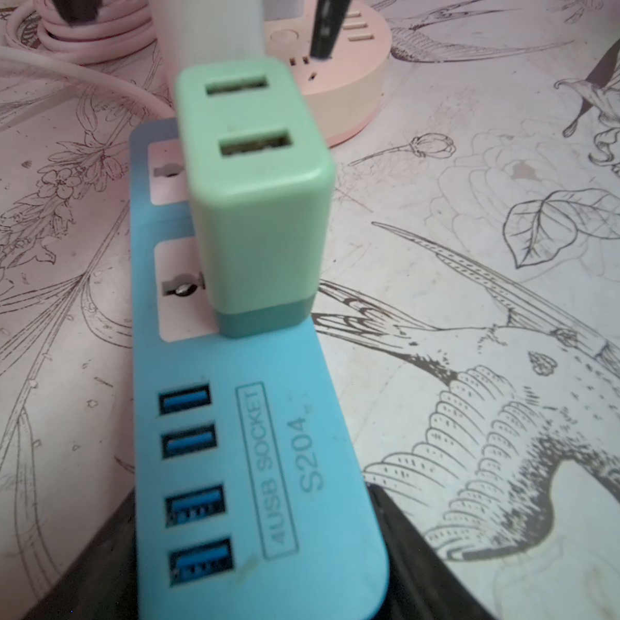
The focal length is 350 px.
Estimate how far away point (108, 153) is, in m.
0.179
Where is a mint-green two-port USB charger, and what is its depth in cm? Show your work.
Position in the image: (261, 167)
Edge pixels: (191, 205), (334, 183)
Size in pixels = sqrt((334 - 191)**2 + (205 - 183)**2) = 145 px
True size ~ 2.4 cm
Distance from the camera = focal length * true size / size in pixels = 350 * 2.4 / 145 = 5.8 cm
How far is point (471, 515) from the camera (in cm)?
9.6
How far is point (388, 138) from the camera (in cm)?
17.8
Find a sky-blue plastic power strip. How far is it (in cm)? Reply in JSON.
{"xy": [278, 540], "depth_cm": 6.2}
